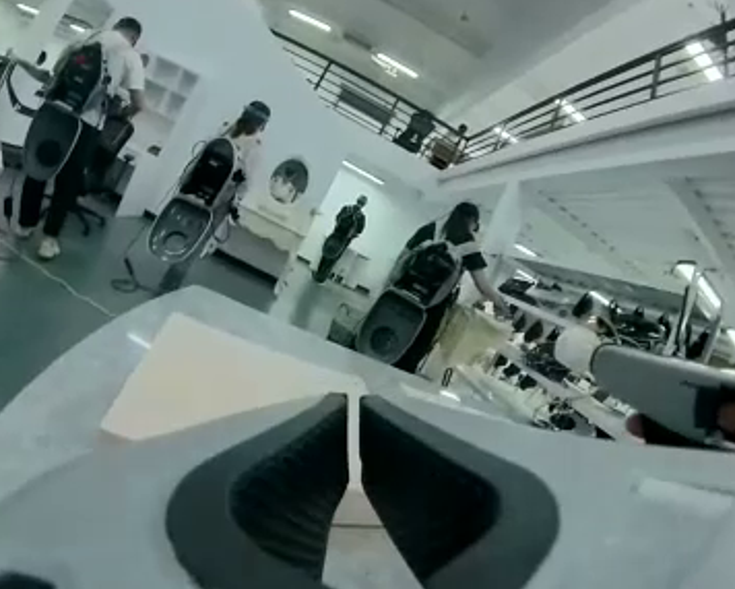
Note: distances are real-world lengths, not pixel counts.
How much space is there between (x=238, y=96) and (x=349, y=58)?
5.793 meters

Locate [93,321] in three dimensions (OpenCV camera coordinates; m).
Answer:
(-1.403, 0.193, 1.311)

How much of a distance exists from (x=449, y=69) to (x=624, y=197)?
578.0cm

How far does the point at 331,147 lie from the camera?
3.513 meters

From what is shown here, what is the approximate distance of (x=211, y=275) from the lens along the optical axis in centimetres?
285.7

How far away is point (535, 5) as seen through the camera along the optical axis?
338.7 cm

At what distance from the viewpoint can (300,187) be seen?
349.9 centimetres

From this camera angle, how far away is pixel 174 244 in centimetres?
174.0

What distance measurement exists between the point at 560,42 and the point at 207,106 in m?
4.913

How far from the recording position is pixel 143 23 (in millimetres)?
2404

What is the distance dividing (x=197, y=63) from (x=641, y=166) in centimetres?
451.7

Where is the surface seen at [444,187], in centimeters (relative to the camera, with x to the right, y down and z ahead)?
(134.7, -181.8, 504.9)

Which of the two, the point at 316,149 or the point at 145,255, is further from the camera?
the point at 316,149

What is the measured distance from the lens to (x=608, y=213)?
121.21 inches

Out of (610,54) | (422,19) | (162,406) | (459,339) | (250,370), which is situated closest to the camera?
(162,406)

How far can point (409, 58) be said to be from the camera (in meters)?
6.351

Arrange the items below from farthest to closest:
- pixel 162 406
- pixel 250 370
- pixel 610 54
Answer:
1. pixel 610 54
2. pixel 250 370
3. pixel 162 406

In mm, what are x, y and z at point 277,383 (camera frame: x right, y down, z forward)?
(-113, 116, 392)

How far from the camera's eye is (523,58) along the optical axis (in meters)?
4.023

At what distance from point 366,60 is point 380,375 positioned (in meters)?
8.986

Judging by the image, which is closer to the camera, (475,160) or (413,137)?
(475,160)

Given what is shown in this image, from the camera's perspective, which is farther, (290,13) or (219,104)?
(290,13)

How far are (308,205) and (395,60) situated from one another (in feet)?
19.457
